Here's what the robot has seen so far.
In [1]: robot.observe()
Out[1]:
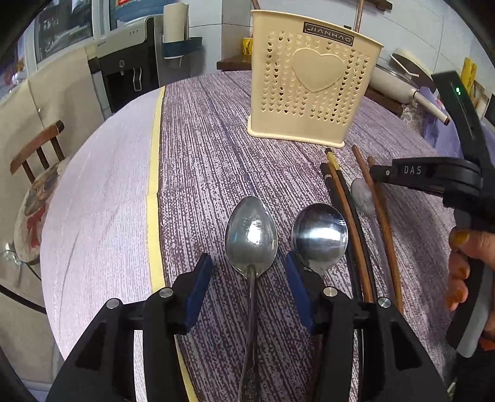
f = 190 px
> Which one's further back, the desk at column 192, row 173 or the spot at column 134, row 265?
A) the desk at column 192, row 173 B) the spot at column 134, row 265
A)
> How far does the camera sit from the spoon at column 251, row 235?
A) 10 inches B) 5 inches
B)
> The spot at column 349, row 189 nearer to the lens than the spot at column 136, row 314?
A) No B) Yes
A)
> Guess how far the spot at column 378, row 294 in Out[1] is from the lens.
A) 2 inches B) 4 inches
B)
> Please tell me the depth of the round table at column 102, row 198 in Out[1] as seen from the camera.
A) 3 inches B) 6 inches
B)
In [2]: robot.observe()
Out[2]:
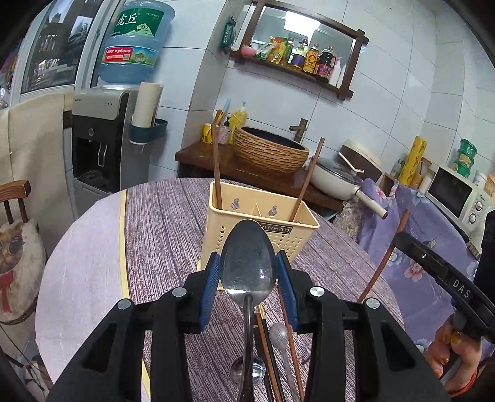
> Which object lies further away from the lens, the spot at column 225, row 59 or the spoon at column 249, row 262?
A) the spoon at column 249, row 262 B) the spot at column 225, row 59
B)
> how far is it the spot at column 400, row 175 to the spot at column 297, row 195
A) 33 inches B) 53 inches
A)
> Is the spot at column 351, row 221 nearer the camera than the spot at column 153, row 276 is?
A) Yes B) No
B)
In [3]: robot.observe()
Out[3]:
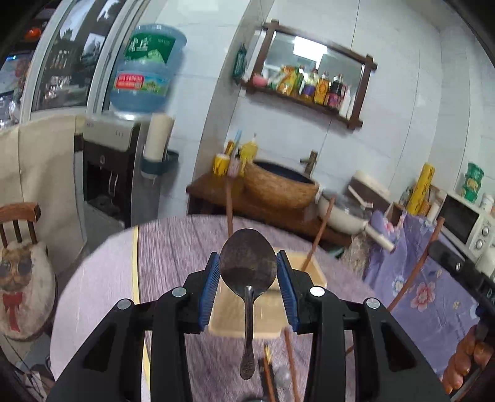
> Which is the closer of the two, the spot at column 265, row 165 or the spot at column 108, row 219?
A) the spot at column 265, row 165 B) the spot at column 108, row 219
B)
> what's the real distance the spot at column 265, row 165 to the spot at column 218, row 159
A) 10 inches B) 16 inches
A)
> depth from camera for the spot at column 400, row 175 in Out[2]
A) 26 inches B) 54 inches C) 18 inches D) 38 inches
D)
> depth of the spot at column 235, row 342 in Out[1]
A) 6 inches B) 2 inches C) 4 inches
C)
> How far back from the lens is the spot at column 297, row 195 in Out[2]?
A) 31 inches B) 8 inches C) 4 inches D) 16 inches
A)
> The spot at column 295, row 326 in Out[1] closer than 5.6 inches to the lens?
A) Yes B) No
A)
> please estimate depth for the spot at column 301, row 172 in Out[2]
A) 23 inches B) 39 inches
B)
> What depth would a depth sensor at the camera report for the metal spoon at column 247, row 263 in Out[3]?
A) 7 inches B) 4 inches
B)
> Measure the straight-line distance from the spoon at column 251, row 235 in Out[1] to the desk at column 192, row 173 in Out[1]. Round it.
4 inches
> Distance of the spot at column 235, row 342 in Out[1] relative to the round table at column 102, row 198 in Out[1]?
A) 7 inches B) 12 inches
A)
